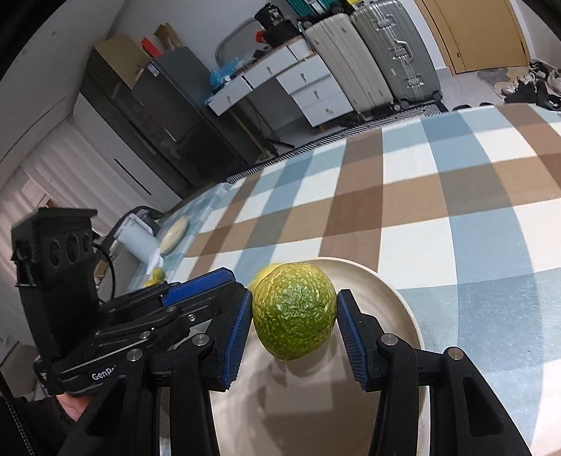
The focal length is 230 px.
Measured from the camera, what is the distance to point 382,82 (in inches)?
46.94

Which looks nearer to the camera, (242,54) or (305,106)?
(305,106)

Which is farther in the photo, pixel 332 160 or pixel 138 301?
pixel 332 160

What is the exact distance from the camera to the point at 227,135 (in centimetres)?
194.2

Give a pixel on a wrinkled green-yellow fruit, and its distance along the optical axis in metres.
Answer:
(294, 309), 0.096 metres

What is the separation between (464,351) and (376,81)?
160.9cm

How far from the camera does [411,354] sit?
0.060m

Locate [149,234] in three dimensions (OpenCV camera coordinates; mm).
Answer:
(-672, 28, 1039)

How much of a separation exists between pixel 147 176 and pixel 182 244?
8.660 feet

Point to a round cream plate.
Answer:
(403, 306)

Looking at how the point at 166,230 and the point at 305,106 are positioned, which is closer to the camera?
the point at 166,230

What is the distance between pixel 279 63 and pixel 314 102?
0.392 meters

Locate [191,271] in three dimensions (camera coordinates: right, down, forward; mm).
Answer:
(-164, 77, 394)

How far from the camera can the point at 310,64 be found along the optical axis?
125.8cm

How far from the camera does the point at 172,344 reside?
4.08 inches

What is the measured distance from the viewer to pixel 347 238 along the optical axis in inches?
8.70

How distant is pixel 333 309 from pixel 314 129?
1972 mm

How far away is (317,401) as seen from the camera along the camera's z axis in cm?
12.7

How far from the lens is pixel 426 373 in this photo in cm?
5.6
